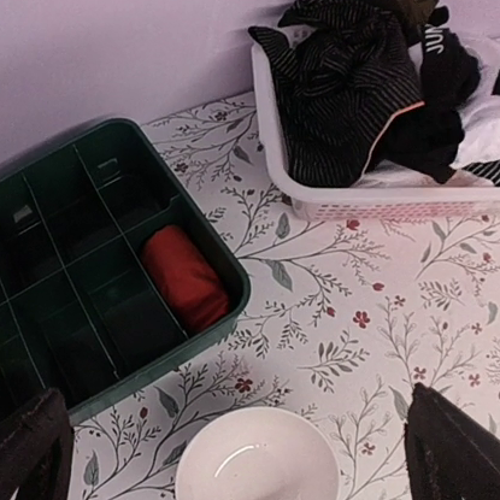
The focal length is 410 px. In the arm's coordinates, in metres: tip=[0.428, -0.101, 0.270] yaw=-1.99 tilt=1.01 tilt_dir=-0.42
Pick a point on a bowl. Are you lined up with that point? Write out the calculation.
Bowl: pixel (257, 454)
Spot straight below the gripper: (236, 433)
Gap right in the picture ≈ 0.017 m
Gap up in the picture ≈ -0.018 m
Picture right, in the arm's axes = (cos(yaw), sin(yaw)) = (cos(-1.99), sin(-1.99)) = (-0.407, -0.913)
Picture up, in the arm's axes = (-sin(yaw), cos(yaw)) = (0.913, -0.407)
Move = gap right × picture right + gap up × picture up = 0.017 × (-0.407, -0.913) + (-0.018) × (0.913, -0.407) = (-0.023, -0.008) m
New position = tip + move = (0.428, -0.101) + (-0.023, -0.008) = (0.405, -0.109) m
Distance to move = √((-0.023)² + (-0.008)²) = 0.024 m
Lined up (within 0.02 m)? 0.024 ≥ 0.02, so no
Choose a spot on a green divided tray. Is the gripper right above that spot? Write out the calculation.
Green divided tray: pixel (21, 294)
Spot straight below the gripper: (236, 433)
Gap right in the picture ≈ -0.185 m
Gap up in the picture ≈ 0.099 m
Picture right, in the arm's axes = (cos(yaw), sin(yaw)) = (cos(-1.99), sin(-1.99)) = (-0.407, -0.913)
Picture up, in the arm's axes = (-sin(yaw), cos(yaw)) = (0.913, -0.407)
Move = gap right × picture right + gap up × picture up = -0.185 × (-0.407, -0.913) + 0.099 × (0.913, -0.407) = (0.166, 0.129) m
New position = tip + move = (0.428, -0.101) + (0.166, 0.129) = (0.594, 0.028) m
Distance to move = √(0.166² + 0.129²) = 0.210 m
Lined up (within 0.02 m)? 0.210 ≥ 0.02, so no
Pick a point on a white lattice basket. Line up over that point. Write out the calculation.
White lattice basket: pixel (353, 201)
Spot straight below the gripper: (236, 433)
Gap right in the picture ≈ 0.093 m
Gap up in the picture ≈ 0.170 m
Picture right, in the arm's axes = (cos(yaw), sin(yaw)) = (cos(-1.99), sin(-1.99)) = (-0.407, -0.913)
Picture up, in the arm's axes = (-sin(yaw), cos(yaw)) = (0.913, -0.407)
Move = gap right × picture right + gap up × picture up = 0.093 × (-0.407, -0.913) + 0.170 × (0.913, -0.407) = (0.117, -0.154) m
New position = tip + move = (0.428, -0.101) + (0.117, -0.154) = (0.545, -0.255) m
Distance to move = √(0.117² + (-0.154)²) = 0.193 m
Lined up to begin with (within 0.02 m)? 0.193 ≥ 0.02, so no
